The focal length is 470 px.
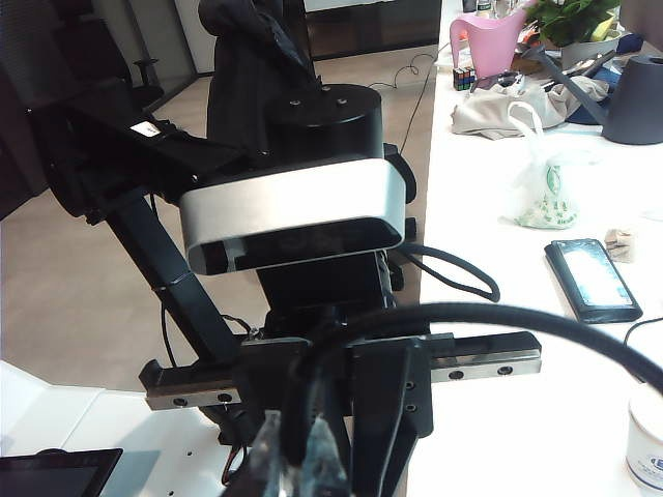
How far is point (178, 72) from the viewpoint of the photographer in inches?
197.79

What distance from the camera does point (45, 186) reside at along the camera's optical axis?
344.2cm

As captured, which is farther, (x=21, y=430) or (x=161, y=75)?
(x=161, y=75)

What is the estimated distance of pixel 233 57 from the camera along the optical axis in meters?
1.510

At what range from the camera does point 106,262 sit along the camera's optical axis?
255.5cm

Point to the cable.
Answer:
(497, 316)

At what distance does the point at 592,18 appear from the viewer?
130.1 centimetres

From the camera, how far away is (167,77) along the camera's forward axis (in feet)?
15.824

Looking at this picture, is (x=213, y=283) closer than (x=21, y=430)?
No

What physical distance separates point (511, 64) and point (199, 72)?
4604mm

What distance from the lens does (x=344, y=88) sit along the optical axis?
9.97 inches

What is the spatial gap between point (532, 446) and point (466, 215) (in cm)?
50.3

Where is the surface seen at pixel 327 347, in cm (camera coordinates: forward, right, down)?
(9.9, -0.2, 2.1)

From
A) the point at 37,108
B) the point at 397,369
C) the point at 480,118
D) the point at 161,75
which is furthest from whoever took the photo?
the point at 161,75

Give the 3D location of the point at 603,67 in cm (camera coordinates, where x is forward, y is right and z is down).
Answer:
(130.0, 73.1, -49.3)

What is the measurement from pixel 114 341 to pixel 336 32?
416.4 cm

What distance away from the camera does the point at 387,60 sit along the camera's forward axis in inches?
197.41

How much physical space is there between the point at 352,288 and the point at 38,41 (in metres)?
4.075
